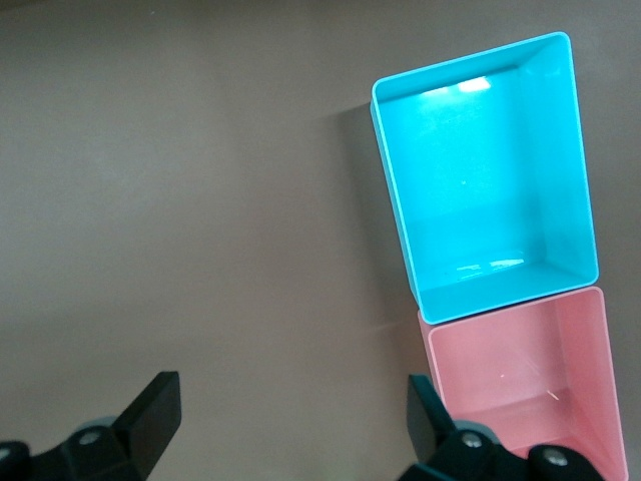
### Quick check: how far is the spot at (98,237) from the spot at (109,129) (mm)? Digits only.
163

### Estimate the distance between the camera and the blue bin at (486,179). Use mm. Digits only.
580

### Depth reading at the spot at (585,322) (mm)? Digits only.
566

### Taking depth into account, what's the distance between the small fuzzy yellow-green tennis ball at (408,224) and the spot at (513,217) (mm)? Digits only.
no small fuzzy yellow-green tennis ball in view

